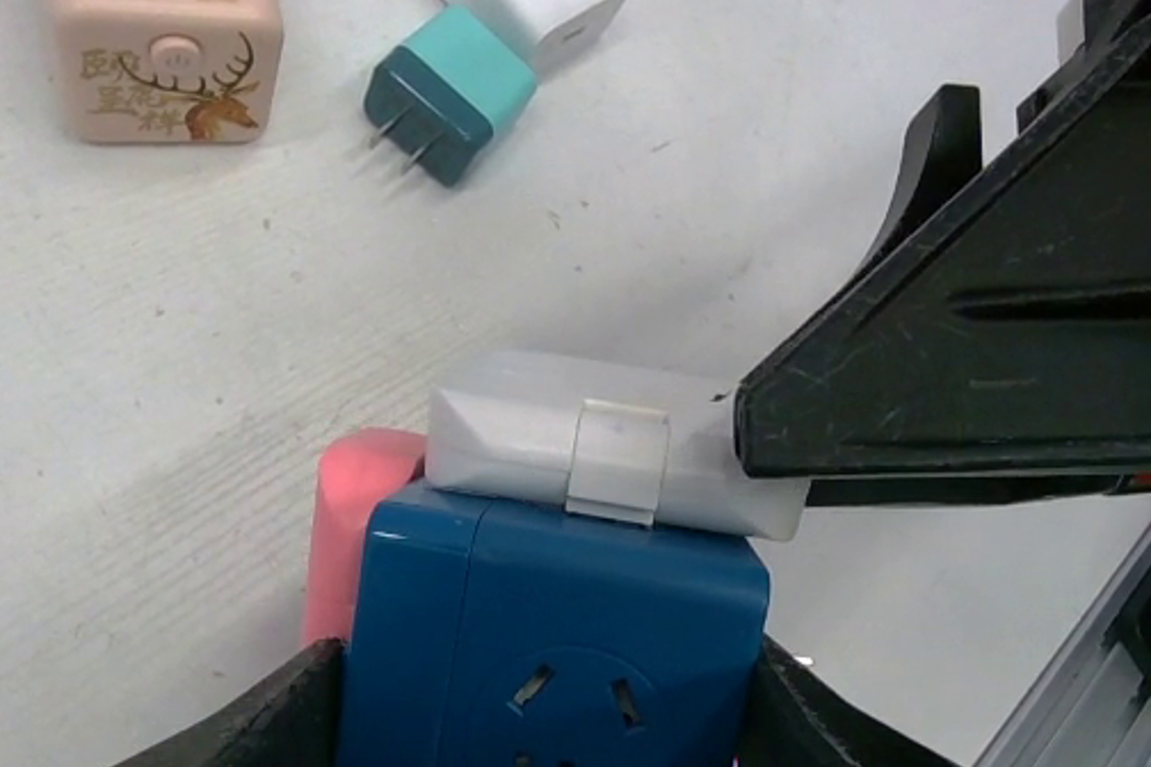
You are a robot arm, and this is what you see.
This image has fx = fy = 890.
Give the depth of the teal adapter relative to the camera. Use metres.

That's 0.286 meters.

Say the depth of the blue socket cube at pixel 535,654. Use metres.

I'd estimate 0.126 meters.

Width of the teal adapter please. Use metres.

Looks like 0.050 meters.

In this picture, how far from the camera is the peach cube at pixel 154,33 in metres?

That's 0.223 meters.

